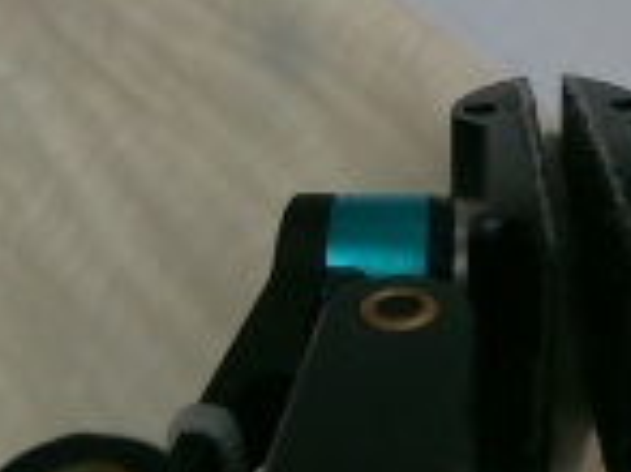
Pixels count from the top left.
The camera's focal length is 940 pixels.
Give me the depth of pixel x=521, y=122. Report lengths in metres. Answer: 0.095 m.
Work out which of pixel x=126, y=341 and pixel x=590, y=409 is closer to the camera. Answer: Pixel x=590, y=409.
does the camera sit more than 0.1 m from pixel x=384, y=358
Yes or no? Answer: No.
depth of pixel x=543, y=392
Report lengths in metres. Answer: 0.080 m.
